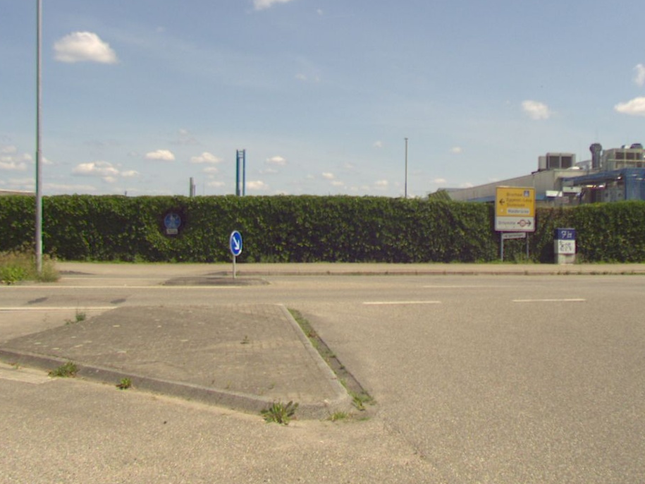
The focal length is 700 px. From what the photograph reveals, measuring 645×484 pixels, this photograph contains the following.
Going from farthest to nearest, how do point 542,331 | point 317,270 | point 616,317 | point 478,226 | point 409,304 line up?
1. point 478,226
2. point 317,270
3. point 409,304
4. point 616,317
5. point 542,331

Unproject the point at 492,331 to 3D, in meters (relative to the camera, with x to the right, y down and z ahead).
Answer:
(2.43, 1.23, 10.05)

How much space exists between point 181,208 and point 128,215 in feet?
6.33

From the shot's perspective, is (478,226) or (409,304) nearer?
(409,304)

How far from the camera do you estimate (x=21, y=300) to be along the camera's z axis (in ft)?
48.0

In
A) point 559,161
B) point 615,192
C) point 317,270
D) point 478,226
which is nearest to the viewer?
point 317,270

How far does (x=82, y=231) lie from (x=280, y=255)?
7.33 meters

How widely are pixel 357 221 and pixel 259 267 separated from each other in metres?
4.04

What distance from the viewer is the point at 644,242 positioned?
2912 cm

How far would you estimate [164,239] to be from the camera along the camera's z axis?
2650 centimetres

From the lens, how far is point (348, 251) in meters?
26.9

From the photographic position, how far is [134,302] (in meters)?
14.6

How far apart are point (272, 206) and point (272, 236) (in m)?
1.09

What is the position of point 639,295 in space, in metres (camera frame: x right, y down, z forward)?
(7.27, 1.20, 16.00)

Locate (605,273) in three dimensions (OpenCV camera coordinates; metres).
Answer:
(10.82, 1.16, 26.65)

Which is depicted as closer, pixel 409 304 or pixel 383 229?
pixel 409 304

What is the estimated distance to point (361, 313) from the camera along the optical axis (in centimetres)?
1258

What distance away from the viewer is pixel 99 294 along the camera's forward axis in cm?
1603

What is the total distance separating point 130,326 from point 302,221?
16977mm

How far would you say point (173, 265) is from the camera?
26.3m

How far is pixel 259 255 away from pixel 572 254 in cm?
1241

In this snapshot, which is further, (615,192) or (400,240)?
(615,192)

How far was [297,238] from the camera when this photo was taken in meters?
26.7
